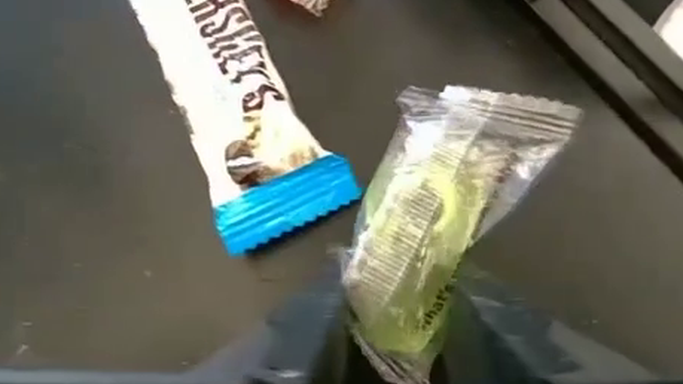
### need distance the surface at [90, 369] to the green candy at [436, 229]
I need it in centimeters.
8.2 centimeters

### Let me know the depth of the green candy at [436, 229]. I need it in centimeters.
9.6 centimeters

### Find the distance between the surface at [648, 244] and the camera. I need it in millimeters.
105 millimeters

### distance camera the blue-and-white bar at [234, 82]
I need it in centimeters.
11.3 centimeters

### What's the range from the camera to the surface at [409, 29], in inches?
4.8 inches

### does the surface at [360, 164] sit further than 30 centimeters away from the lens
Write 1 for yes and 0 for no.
0

